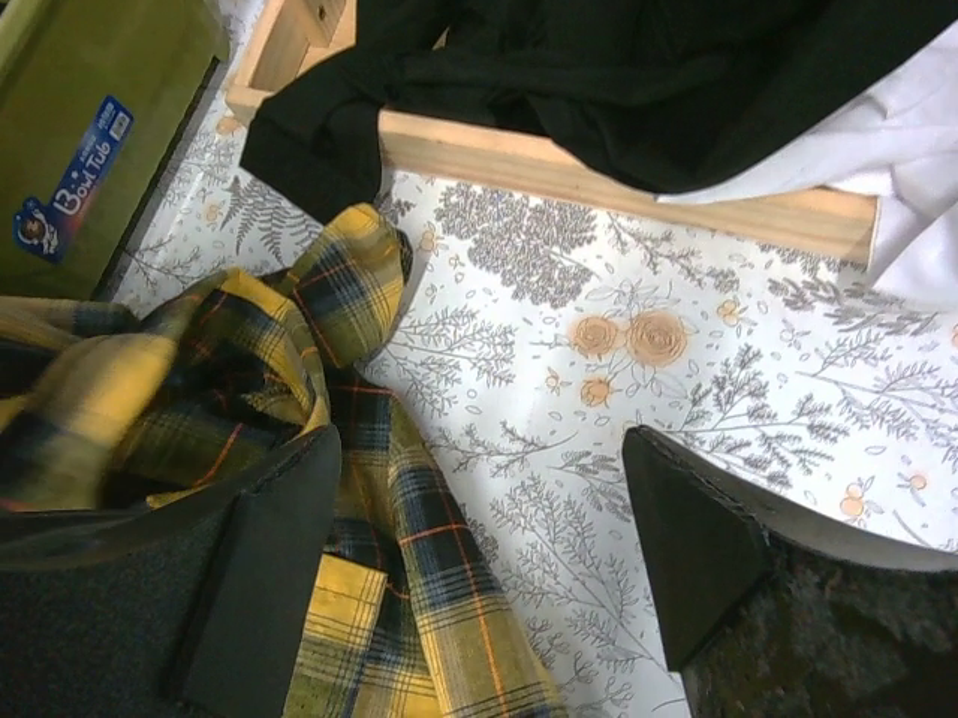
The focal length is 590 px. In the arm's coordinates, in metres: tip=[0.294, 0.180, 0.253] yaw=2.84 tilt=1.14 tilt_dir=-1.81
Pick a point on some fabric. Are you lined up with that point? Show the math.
Fabric: pixel (669, 96)
Going straight down, the gripper lands at: (537, 490)
Offset right in the image ≈ 0.093 m
Offset up in the image ≈ 0.246 m
Image right, in the arm's axes = (cos(yaw), sin(yaw)) = (cos(2.84), sin(2.84)) = (-0.955, 0.297)
Image up, in the arm's axes = (-sin(yaw), cos(yaw)) = (-0.297, -0.955)
Move = offset right × image right + offset up × image up = 0.093 × (-0.955, 0.297) + 0.246 × (-0.297, -0.955) = (-0.162, -0.207) m
Target = tip + move = (0.294, 0.180) + (-0.162, -0.207) = (0.132, -0.027) m
Length of the move = √((-0.162)² + (-0.207)²) = 0.263 m
Lined up (within 0.02 m)? 0.263 ≥ 0.02, so no
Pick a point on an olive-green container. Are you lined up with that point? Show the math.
Olive-green container: pixel (71, 53)
Going straight down, the gripper lands at: (537, 490)
Offset right in the image ≈ -0.272 m
Offset up in the image ≈ 0.256 m
Image right, in the arm's axes = (cos(yaw), sin(yaw)) = (cos(2.84), sin(2.84)) = (-0.955, 0.297)
Image up, in the arm's axes = (-sin(yaw), cos(yaw)) = (-0.297, -0.955)
Move = offset right × image right + offset up × image up = -0.272 × (-0.955, 0.297) + 0.256 × (-0.297, -0.955) = (0.184, -0.325) m
Target = tip + move = (0.294, 0.180) + (0.184, -0.325) = (0.478, -0.145) m
Length of the move = √(0.184² + (-0.325)²) = 0.373 m
Lined up (within 0.02 m)? 0.373 ≥ 0.02, so no
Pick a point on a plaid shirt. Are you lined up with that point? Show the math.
Plaid shirt: pixel (121, 407)
Going straight down, the gripper lands at: (537, 490)
Offset right in the image ≈ -0.165 m
Offset up in the image ≈ 0.026 m
Image right, in the arm's axes = (cos(yaw), sin(yaw)) = (cos(2.84), sin(2.84)) = (-0.955, 0.297)
Image up, in the arm's axes = (-sin(yaw), cos(yaw)) = (-0.297, -0.955)
Move = offset right × image right + offset up × image up = -0.165 × (-0.955, 0.297) + 0.026 × (-0.297, -0.955) = (0.150, -0.074) m
Target = tip + move = (0.294, 0.180) + (0.150, -0.074) = (0.444, 0.106) m
Length of the move = √(0.150² + (-0.074)²) = 0.167 m
Lined up (within 0.02 m)? 0.167 ≥ 0.02, so no
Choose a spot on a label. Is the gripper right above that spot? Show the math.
Label: pixel (45, 228)
Going straight down, the gripper lands at: (537, 490)
Offset right in the image ≈ -0.313 m
Offset up in the image ≈ 0.164 m
Image right, in the arm's axes = (cos(yaw), sin(yaw)) = (cos(2.84), sin(2.84)) = (-0.955, 0.297)
Image up, in the arm's axes = (-sin(yaw), cos(yaw)) = (-0.297, -0.955)
Move = offset right × image right + offset up × image up = -0.313 × (-0.955, 0.297) + 0.164 × (-0.297, -0.955) = (0.250, -0.250) m
Target = tip + move = (0.294, 0.180) + (0.250, -0.250) = (0.544, -0.070) m
Length of the move = √(0.250² + (-0.250)²) = 0.354 m
Lined up (within 0.02 m)? 0.354 ≥ 0.02, so no
